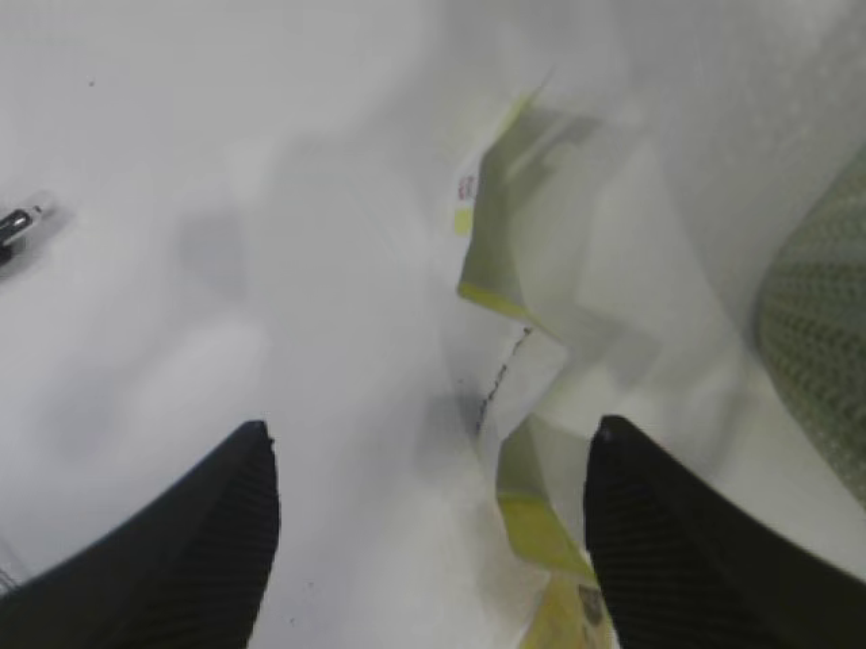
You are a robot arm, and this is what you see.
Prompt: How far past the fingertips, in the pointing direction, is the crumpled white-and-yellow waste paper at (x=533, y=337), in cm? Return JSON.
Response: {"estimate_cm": 4.2}

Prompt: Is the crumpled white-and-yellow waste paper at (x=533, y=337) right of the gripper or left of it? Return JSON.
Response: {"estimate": "right"}

